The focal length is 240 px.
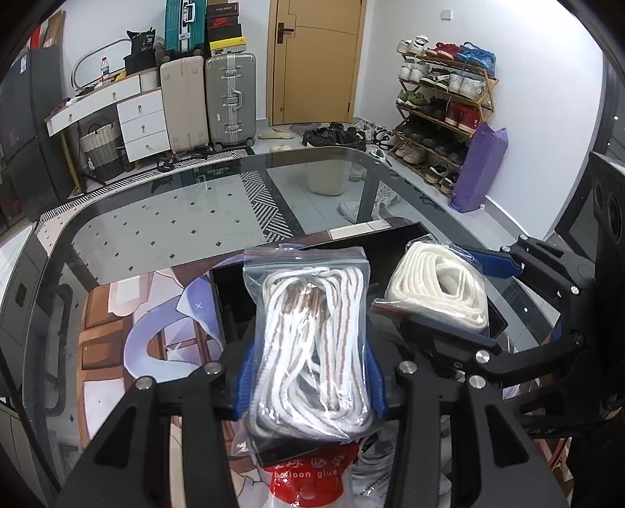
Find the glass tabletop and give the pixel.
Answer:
[156,218]

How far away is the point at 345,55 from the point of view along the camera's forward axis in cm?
170.3

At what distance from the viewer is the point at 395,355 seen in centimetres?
8.5

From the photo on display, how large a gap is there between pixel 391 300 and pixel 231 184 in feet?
1.336

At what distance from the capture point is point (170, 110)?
118.0 centimetres

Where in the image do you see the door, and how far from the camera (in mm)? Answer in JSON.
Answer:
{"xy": [316, 58], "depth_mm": 1658}

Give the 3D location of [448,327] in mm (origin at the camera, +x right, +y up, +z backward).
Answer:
(66, -32, -99)

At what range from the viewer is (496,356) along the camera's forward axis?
7.7 centimetres

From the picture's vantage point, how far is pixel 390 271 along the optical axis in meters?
0.214

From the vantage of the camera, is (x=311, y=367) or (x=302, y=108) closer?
(x=311, y=367)

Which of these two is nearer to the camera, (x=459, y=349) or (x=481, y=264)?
(x=459, y=349)

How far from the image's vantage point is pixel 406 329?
0.113 meters

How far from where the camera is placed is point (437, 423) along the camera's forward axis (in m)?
0.048

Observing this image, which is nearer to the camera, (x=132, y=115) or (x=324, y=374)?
(x=324, y=374)

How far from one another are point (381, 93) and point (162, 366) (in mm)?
2480

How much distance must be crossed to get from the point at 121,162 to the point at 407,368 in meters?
2.048

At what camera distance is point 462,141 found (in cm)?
119.8

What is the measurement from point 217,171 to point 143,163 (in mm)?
1521

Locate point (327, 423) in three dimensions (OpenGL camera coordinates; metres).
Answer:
(0.006, -0.063, -0.077)
